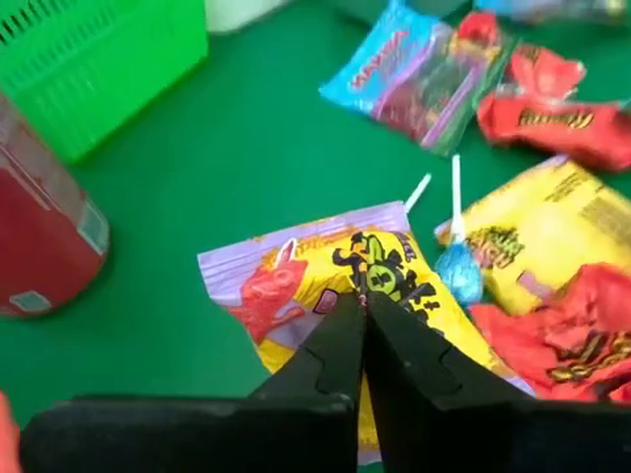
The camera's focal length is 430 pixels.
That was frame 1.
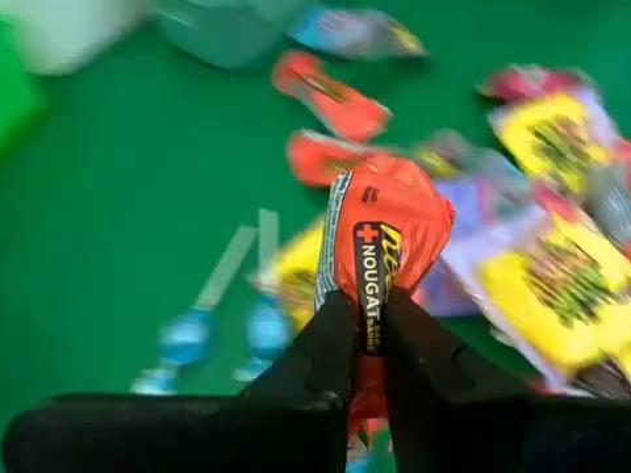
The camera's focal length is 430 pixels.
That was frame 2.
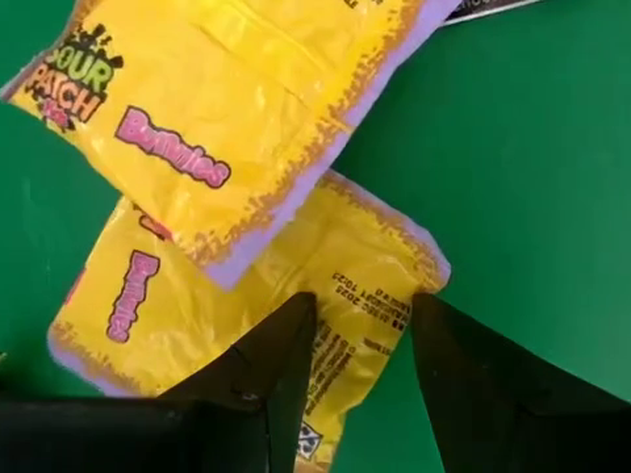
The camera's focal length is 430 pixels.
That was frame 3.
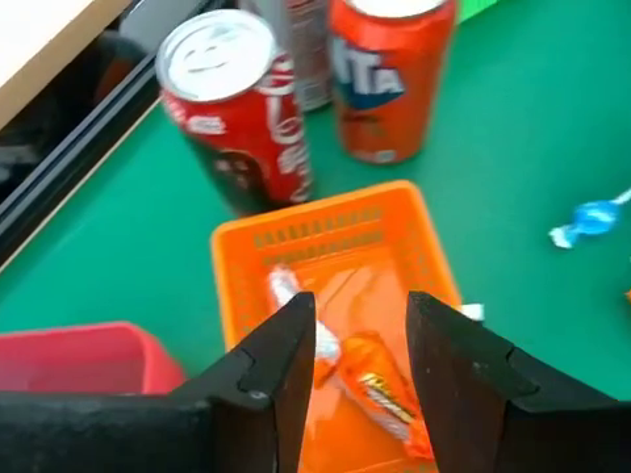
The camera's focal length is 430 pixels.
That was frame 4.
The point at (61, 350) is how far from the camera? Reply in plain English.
From the lens, the point at (61, 350) is about 225mm away.
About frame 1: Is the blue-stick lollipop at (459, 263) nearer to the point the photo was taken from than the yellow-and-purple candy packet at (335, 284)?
No
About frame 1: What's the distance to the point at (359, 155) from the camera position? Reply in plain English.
The point at (359, 155) appears at a camera distance of 228mm.
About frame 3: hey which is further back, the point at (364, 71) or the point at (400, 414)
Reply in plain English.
For the point at (364, 71) versus the point at (400, 414), the deeper object is the point at (400, 414).
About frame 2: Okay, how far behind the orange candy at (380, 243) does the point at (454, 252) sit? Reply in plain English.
The point at (454, 252) sits deeper in the scene than the orange candy at (380, 243), by 99mm.
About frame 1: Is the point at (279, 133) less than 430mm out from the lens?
Yes
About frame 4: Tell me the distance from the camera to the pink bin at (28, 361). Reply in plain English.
The distance between the lens and the pink bin at (28, 361) is 231mm.
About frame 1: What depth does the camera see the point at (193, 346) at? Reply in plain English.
The distance from the camera to the point at (193, 346) comes out to 173mm.
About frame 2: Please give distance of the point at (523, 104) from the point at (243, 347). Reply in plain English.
From the point at (523, 104) to the point at (243, 347) it is 228mm.
